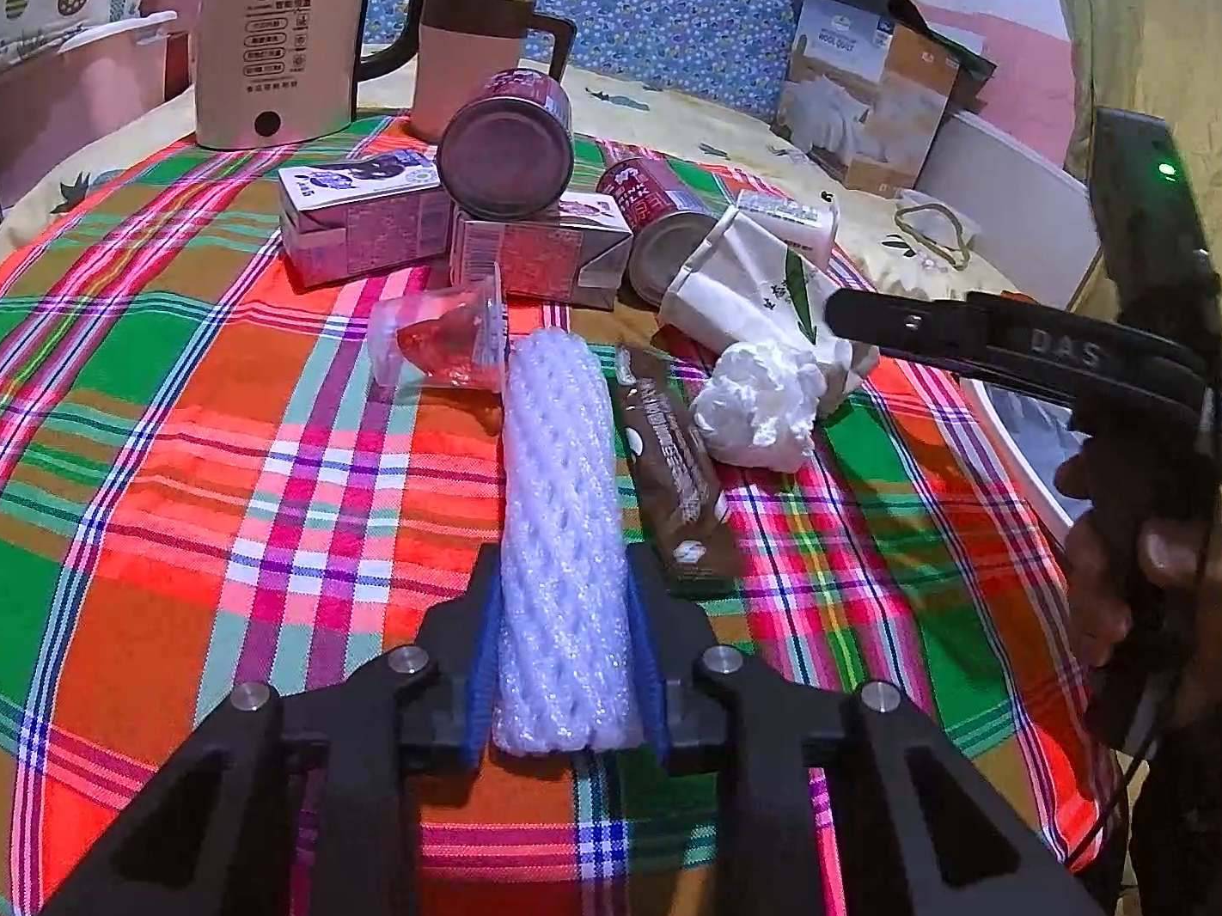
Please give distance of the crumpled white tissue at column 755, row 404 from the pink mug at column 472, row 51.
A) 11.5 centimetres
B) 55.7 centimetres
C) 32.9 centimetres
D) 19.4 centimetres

C)

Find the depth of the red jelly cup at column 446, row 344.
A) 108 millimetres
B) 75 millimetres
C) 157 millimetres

C)

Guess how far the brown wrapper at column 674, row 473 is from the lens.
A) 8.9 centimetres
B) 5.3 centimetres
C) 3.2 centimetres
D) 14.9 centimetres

D)

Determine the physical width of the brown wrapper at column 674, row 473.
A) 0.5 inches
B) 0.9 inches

B)

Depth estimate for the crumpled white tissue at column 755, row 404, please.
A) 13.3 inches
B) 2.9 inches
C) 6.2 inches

C)

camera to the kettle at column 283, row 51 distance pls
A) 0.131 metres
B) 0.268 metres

B)

